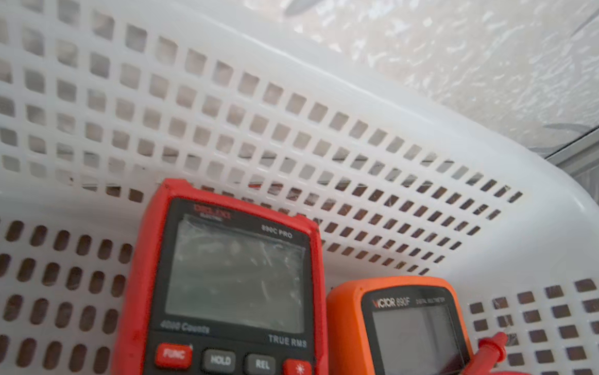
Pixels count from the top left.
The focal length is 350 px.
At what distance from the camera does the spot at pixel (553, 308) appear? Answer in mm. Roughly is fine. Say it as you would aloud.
two hundred one millimetres

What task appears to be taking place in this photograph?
Multimeters appear to be in the process of being stored in or retrieved from a basket.

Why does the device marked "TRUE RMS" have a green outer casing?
The outer casing of that device is red, not green.

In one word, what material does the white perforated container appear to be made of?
Plastic

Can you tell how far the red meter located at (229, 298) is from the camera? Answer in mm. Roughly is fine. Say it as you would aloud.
one hundred twenty-seven millimetres

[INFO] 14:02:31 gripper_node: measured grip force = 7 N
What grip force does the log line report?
The log line reports a grip force of 7 N.

